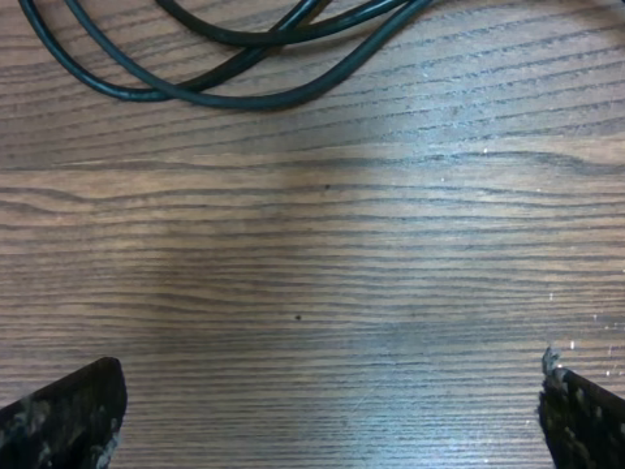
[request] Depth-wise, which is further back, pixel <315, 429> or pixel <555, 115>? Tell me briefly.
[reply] Pixel <315, 429> lies farther out.
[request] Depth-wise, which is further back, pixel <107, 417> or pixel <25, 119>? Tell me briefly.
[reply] Pixel <25, 119> lies farther out.
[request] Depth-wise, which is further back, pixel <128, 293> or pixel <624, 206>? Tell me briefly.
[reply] Pixel <128, 293> lies farther out.
